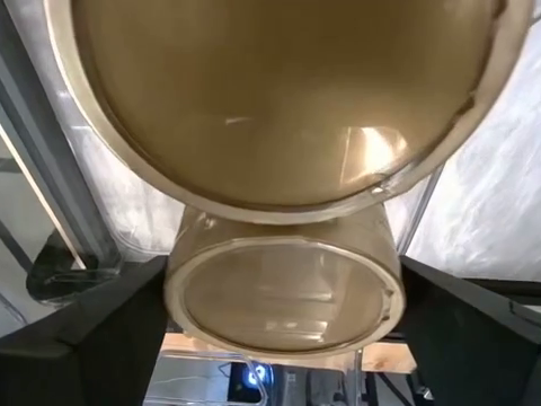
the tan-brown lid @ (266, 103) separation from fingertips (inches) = 2
